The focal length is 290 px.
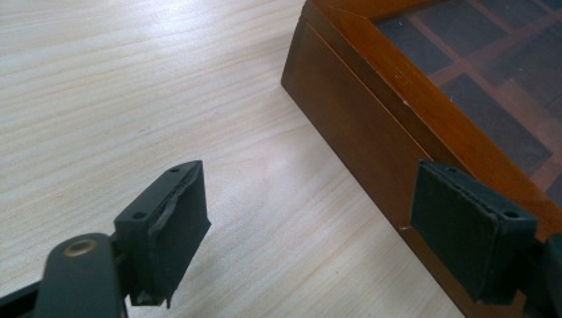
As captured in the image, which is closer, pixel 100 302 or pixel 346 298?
pixel 100 302

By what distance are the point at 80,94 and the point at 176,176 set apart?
123 millimetres

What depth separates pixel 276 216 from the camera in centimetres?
14.9

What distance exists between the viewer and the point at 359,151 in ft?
0.52

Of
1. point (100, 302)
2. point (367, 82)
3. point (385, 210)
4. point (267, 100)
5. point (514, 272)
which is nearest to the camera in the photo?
point (100, 302)

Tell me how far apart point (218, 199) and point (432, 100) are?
0.369 ft

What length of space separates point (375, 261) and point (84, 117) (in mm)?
172

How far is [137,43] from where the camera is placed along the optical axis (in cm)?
18.4

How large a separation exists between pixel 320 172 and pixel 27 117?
0.513 feet

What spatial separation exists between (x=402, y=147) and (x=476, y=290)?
72mm

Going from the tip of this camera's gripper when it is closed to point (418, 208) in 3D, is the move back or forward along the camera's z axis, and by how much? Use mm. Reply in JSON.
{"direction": "back", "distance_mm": 20}

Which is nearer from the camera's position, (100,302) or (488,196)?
(100,302)

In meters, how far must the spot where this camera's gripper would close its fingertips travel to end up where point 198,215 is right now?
0.05

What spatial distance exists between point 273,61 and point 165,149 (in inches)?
3.83

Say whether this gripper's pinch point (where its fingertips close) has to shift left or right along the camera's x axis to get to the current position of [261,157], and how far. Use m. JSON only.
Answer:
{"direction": "left", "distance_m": 0.021}

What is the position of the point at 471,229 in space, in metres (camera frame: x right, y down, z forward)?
(0.047, 0.018, 0.071)

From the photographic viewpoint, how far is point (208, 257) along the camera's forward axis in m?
0.13

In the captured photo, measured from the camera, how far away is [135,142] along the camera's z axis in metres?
0.15

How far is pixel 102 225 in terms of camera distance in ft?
0.42

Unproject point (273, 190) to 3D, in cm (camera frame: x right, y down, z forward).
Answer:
(-0.4, 1.7, 15.5)

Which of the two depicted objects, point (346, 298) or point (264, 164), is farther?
point (264, 164)

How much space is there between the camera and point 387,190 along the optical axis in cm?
15.3

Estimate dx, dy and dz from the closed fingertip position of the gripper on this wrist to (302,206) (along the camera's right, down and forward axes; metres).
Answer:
(0.002, 0.018, 0.041)

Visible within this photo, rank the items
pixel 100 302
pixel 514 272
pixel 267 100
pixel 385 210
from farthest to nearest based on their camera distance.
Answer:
1. pixel 267 100
2. pixel 385 210
3. pixel 514 272
4. pixel 100 302

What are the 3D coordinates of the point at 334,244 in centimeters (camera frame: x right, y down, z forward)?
(2.8, 4.4, 14.8)

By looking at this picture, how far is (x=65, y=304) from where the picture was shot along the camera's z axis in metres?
0.04

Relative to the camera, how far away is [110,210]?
133 mm
